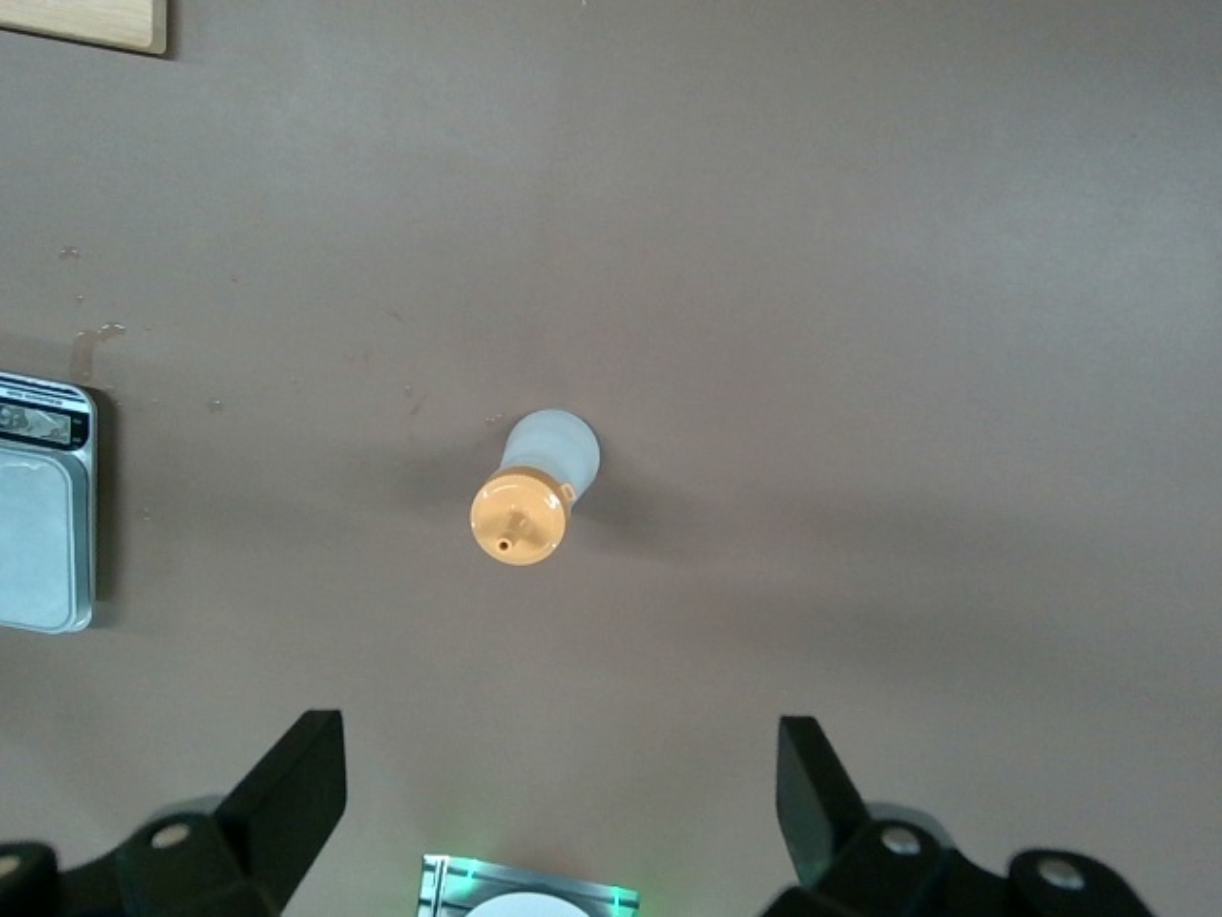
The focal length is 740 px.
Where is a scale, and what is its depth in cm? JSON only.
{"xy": [48, 419], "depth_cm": 54.8}
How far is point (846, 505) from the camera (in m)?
0.557
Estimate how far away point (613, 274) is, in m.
0.524
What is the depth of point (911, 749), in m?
0.606
